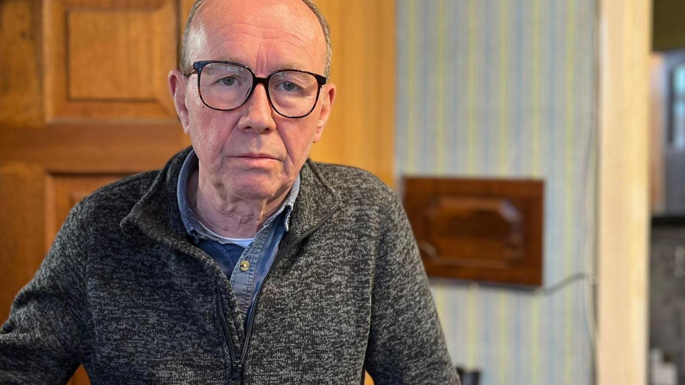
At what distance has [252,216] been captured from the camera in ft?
3.54

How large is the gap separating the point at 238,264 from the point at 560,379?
4.49ft

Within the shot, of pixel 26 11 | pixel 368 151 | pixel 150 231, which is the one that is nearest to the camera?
pixel 150 231

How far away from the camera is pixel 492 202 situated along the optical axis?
7.21 ft

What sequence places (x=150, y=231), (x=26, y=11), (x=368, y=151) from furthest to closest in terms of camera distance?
(x=368, y=151) → (x=26, y=11) → (x=150, y=231)

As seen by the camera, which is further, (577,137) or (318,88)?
(577,137)

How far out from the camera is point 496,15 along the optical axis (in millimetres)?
2178

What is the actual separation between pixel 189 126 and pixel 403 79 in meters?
1.33

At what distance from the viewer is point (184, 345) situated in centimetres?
104

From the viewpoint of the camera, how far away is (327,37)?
1095 mm

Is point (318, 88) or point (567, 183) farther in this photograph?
point (567, 183)

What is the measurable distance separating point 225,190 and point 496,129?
1.32 meters

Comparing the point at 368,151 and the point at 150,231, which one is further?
the point at 368,151

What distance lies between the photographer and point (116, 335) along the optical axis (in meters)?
1.04

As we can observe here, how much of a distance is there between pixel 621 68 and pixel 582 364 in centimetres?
82

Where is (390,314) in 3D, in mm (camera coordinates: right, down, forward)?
(73, 187, 1146)

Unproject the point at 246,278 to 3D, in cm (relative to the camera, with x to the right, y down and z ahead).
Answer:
(-14, 13, 109)

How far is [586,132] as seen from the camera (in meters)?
2.10

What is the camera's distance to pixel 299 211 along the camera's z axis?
3.66 feet

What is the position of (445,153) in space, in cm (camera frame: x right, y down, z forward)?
(30, -12, 225)

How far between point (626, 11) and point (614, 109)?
0.26 metres

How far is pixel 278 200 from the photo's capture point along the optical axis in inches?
43.7

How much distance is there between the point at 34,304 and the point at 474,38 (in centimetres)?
154
